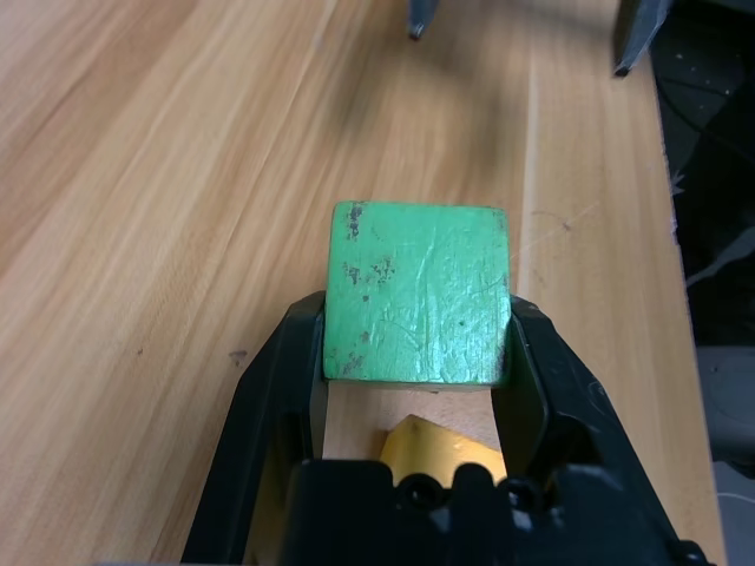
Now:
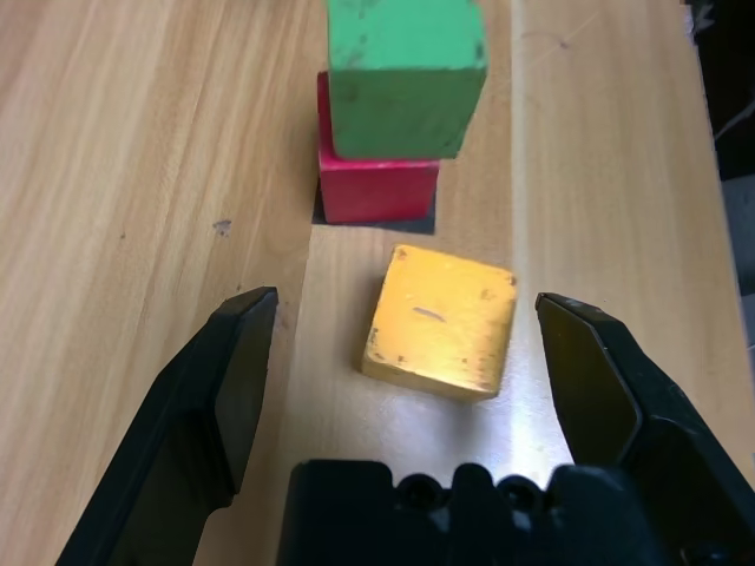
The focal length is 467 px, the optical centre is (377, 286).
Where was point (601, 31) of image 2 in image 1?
[599, 219]
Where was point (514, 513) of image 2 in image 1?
on the gripper
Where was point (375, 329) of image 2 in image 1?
hidden
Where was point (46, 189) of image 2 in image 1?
[74, 293]
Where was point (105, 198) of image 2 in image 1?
[130, 311]
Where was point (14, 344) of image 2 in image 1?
[6, 453]
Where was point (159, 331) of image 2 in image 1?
[159, 458]
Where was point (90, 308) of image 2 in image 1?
[93, 423]
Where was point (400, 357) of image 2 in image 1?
hidden
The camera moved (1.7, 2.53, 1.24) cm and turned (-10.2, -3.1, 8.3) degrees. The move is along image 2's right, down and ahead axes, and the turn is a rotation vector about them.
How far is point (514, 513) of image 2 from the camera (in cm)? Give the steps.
Match in image 1: it moves with the camera, so can't triangulate
Depth by eye ≈ 6.0 cm
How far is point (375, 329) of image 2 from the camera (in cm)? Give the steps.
Match in image 1: hidden, so can't triangulate
Depth by eye ≈ 13.3 cm
